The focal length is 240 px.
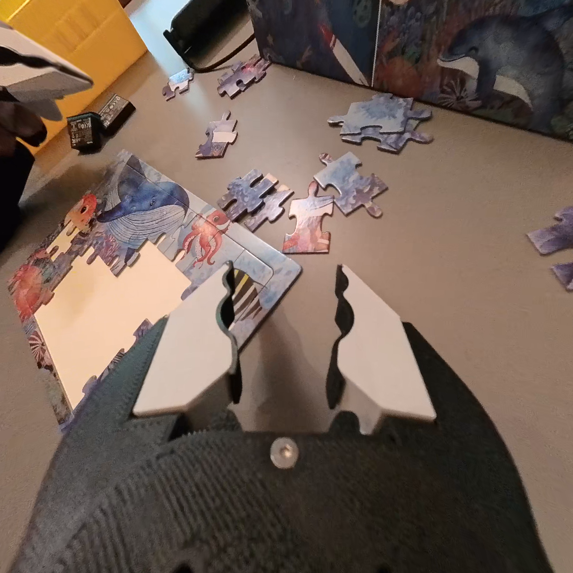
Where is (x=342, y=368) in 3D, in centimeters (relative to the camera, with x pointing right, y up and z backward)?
(1.7, -2.5, -7.2)

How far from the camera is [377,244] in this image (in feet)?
0.513

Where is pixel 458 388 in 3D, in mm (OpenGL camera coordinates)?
(48, -28, -67)

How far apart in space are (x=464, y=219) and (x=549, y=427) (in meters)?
0.108

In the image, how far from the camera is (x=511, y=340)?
0.117m

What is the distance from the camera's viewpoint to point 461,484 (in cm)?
4.9

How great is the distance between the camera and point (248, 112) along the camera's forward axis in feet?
0.808

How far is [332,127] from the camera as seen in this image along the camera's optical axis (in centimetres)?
20.2

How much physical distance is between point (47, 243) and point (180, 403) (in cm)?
35.8

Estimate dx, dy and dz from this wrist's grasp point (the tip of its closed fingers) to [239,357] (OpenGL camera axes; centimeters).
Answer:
(-3.1, -6.2, -0.9)

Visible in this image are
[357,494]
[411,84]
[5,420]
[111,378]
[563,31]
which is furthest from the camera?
[5,420]

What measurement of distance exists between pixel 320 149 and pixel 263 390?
190 millimetres

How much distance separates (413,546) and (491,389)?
107 millimetres

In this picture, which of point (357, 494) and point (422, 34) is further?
point (422, 34)

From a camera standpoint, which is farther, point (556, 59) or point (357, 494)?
point (556, 59)

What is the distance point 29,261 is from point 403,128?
0.423 metres

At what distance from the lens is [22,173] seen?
31.8 centimetres

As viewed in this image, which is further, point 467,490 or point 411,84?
point 411,84

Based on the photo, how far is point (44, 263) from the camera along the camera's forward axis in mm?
279

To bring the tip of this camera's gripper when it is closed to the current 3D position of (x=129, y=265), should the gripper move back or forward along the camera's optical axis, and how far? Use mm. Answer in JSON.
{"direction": "forward", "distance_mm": 75}

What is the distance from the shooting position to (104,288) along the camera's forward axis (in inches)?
9.05

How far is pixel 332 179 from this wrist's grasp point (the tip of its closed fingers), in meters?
0.081

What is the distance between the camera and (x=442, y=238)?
144 millimetres

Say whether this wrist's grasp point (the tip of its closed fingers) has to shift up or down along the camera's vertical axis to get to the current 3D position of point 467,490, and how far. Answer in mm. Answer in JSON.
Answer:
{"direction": "down", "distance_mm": 55}

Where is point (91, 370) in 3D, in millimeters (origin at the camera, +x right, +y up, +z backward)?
(-162, -70, -200)

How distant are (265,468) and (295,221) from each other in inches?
6.35

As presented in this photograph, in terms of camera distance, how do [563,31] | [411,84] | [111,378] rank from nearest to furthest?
[111,378]
[563,31]
[411,84]
